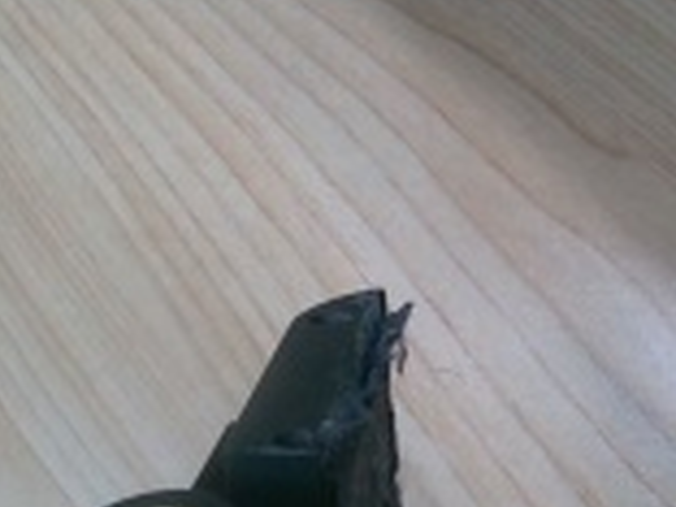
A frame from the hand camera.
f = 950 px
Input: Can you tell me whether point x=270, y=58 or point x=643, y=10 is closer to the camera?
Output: Point x=643, y=10 sits closer.
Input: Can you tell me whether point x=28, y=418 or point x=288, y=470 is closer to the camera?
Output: Point x=288, y=470 sits closer.
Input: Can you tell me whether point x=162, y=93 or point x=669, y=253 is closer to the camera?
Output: Point x=669, y=253 sits closer.
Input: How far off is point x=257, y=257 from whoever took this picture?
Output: 18.8 centimetres from the camera.
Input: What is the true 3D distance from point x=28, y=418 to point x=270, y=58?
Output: 8.8 centimetres
